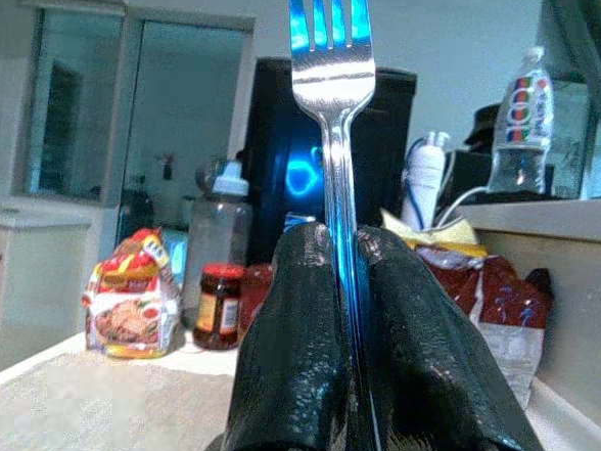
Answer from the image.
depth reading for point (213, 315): 53.1 cm.
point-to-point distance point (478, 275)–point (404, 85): 38.2 cm.
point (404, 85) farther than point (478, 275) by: 24.7 cm.
